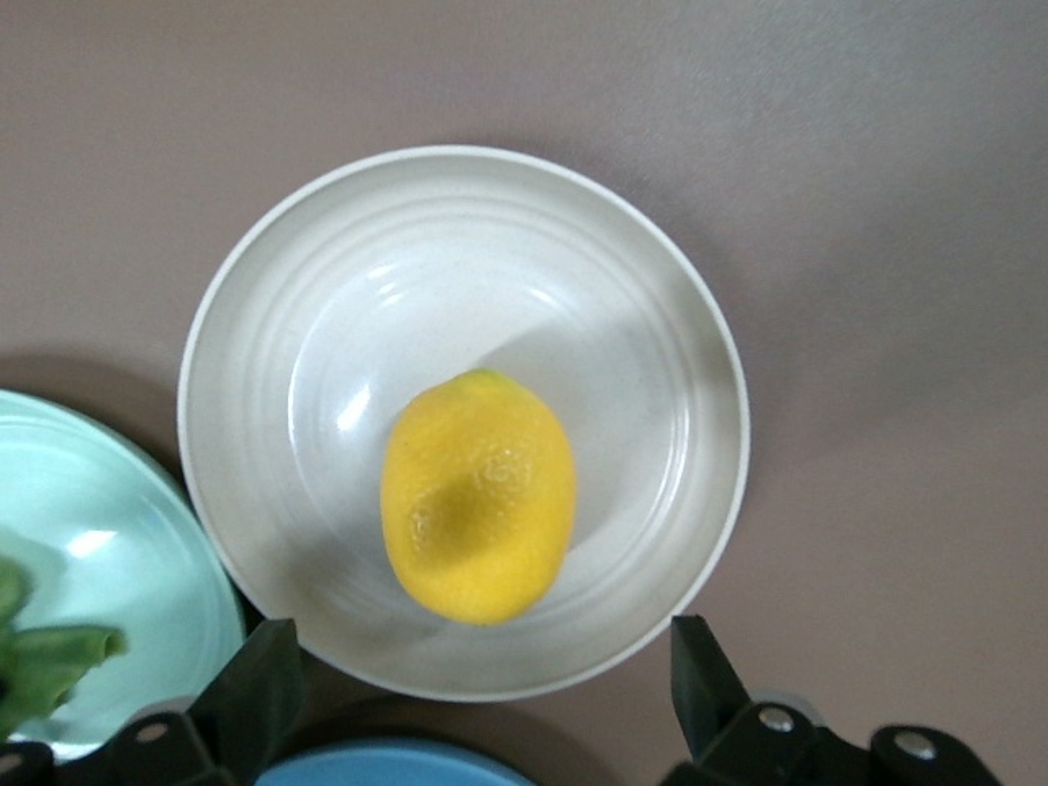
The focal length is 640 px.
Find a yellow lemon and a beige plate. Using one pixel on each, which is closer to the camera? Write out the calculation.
Yellow lemon: pixel (478, 496), depth ≈ 17.6 cm
Beige plate: pixel (621, 326), depth ≈ 21.9 cm
Comparison: 17.6 < 21.9
Answer: yellow lemon
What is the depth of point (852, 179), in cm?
21.2
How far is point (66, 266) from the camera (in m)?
0.240
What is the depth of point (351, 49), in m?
0.217
